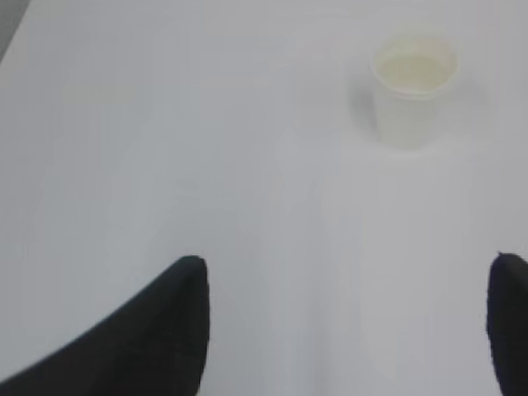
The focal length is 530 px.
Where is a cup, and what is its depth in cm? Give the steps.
Position in the image: (414, 66)
Endpoints: (414, 34), (414, 148)
Apparent span = 148 − 34 = 114 px
Actual span ≈ 10.1 cm
Depth = focal length × actual span / apparent span = 530 × 10.1 / 114 = 47.0 cm
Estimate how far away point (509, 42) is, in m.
0.55
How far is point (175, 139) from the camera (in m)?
0.48
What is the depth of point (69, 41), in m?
0.56
